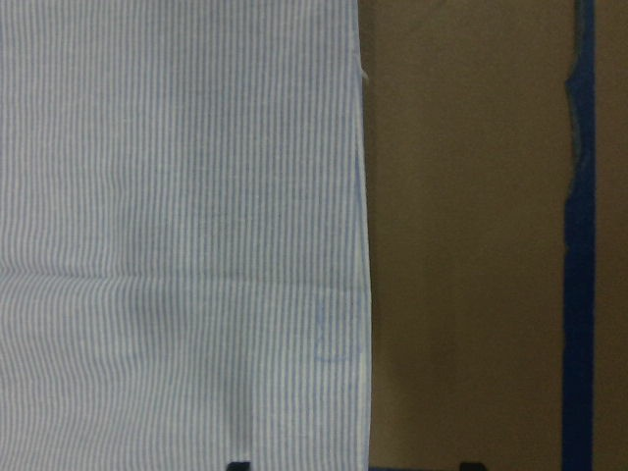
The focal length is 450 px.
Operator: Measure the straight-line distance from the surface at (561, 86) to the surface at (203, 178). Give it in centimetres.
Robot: 13.2 centimeters
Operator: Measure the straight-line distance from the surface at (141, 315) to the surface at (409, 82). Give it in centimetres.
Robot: 13.2 centimeters
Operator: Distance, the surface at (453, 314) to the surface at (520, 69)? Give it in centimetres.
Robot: 8.9 centimeters
